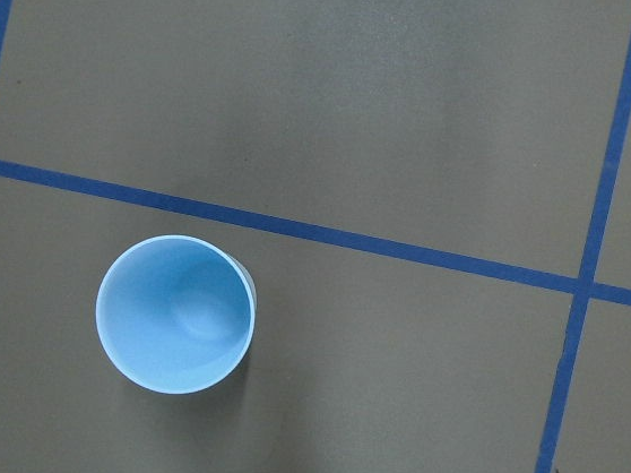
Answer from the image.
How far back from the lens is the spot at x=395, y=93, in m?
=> 0.331 m
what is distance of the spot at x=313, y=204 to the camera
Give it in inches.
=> 13.1 in
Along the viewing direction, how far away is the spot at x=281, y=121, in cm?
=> 33.3 cm
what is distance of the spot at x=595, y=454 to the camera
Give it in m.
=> 0.328 m
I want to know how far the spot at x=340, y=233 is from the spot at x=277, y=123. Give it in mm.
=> 80 mm
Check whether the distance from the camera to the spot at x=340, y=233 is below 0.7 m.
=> yep
